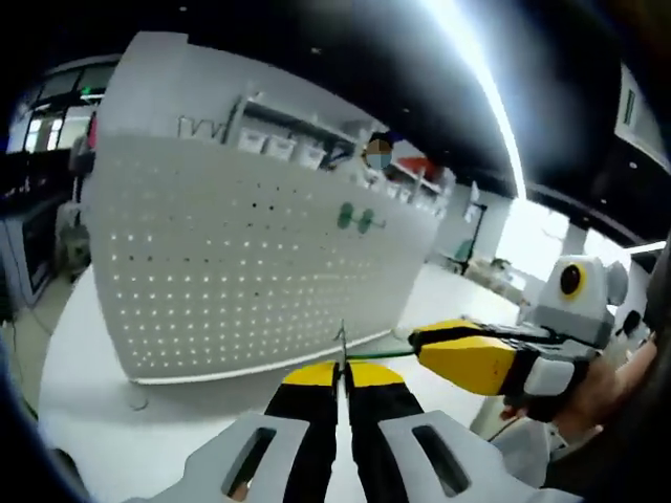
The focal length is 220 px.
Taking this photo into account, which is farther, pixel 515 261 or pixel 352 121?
pixel 515 261

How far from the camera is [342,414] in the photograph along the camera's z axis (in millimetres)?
326

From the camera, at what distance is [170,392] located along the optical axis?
0.238m

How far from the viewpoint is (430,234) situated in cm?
58.0

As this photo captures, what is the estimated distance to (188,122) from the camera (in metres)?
1.755

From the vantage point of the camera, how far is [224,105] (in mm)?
1926

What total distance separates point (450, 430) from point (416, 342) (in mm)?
64

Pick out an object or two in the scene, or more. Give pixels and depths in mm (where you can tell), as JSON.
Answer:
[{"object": "hook assembly", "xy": [343, 340]}, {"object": "white table", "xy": [94, 419]}, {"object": "white perforated mounting plate", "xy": [252, 272], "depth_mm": 296}]

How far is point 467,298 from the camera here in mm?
1225

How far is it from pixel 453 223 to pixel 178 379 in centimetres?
561.6

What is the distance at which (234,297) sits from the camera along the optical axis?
0.956 ft

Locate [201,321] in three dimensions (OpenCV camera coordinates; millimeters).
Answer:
(-198, 94, 269)

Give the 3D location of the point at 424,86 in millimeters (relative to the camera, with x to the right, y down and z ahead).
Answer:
(1059, -2109, 2016)

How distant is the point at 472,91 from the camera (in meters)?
1.730

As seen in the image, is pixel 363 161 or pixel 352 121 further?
pixel 352 121

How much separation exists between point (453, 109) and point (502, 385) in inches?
132.94

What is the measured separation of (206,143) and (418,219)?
18.52 inches
